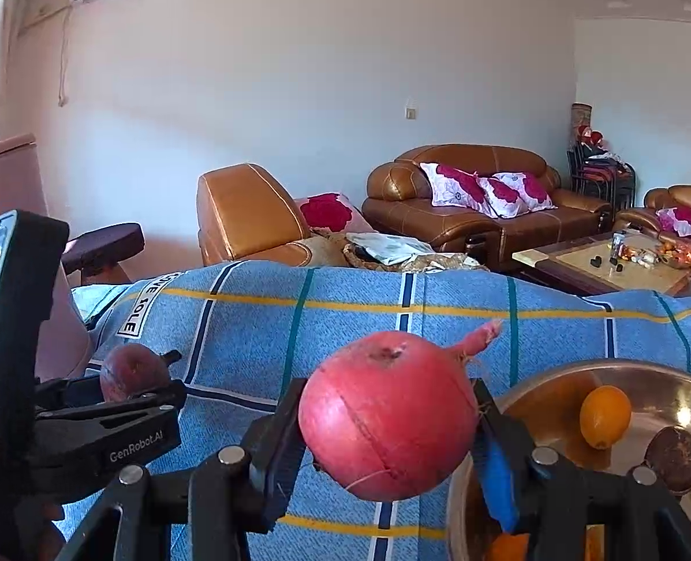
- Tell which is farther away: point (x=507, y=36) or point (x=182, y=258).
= point (x=507, y=36)
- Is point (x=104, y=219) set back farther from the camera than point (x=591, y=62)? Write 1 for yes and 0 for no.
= 0
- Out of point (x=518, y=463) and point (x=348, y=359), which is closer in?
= point (x=518, y=463)
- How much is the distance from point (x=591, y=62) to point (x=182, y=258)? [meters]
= 4.82
